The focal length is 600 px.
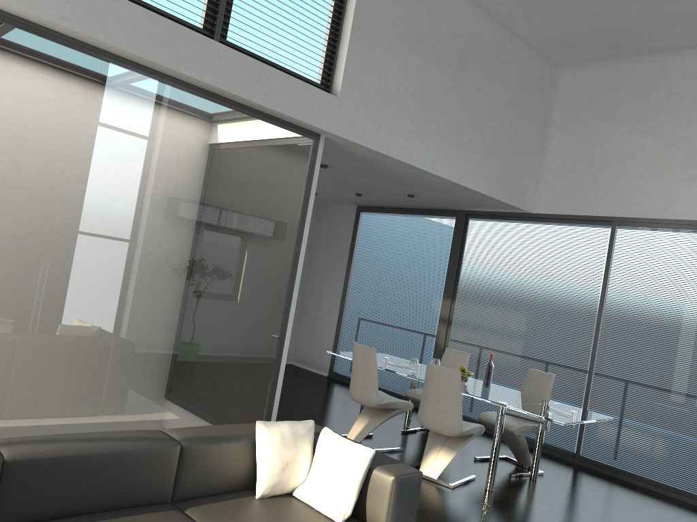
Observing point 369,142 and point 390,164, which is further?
point 390,164

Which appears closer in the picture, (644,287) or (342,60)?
(342,60)

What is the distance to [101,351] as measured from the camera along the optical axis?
396 centimetres

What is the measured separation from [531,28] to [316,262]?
4.95 metres

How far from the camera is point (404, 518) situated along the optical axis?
292cm

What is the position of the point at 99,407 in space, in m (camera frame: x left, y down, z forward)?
(1.64, 0.97, 3.98)

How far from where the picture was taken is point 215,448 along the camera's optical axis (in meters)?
2.94

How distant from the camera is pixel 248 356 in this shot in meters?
4.78

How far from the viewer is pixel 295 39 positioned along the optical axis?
4802mm

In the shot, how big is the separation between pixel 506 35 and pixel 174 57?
13.1 feet

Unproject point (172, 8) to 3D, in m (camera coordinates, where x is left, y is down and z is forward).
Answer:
(1.19, -1.71, 4.07)

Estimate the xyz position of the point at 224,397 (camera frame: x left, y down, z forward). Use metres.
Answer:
(0.96, 1.06, 4.66)

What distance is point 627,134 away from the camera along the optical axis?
659cm

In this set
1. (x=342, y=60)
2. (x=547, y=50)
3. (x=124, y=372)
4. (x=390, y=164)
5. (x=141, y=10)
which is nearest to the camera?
(x=141, y=10)

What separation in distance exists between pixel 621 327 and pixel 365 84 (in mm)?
3708

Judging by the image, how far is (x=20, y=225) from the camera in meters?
3.55

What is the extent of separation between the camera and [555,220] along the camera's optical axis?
707 centimetres

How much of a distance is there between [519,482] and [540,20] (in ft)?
15.0

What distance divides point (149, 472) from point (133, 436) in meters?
0.18

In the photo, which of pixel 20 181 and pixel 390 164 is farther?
pixel 390 164

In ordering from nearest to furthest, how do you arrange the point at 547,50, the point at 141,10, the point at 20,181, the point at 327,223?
the point at 20,181, the point at 141,10, the point at 547,50, the point at 327,223

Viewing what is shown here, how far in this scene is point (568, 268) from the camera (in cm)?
685

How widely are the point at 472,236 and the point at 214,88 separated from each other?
4544 mm
